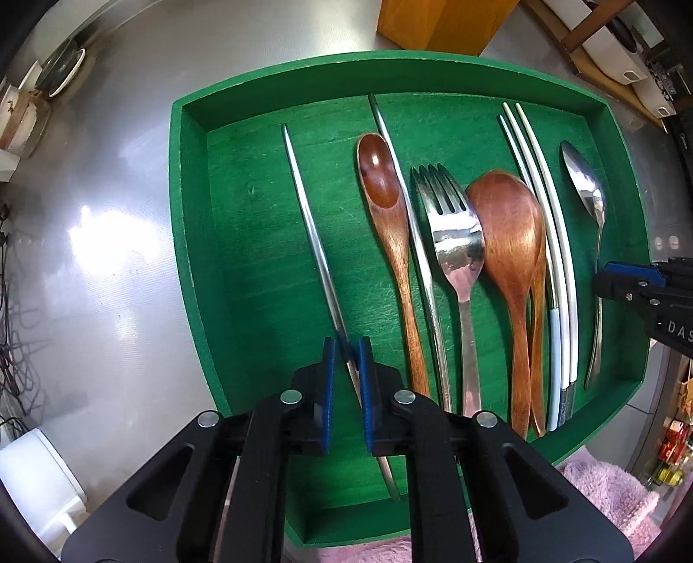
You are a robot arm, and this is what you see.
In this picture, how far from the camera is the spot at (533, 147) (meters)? around 0.130 m
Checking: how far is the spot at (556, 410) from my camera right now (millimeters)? around 130 mm
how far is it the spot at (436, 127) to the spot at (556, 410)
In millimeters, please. around 208 mm
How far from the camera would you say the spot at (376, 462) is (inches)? around 5.2 in
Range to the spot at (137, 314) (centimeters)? around 13.6 cm
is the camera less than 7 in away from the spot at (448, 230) yes
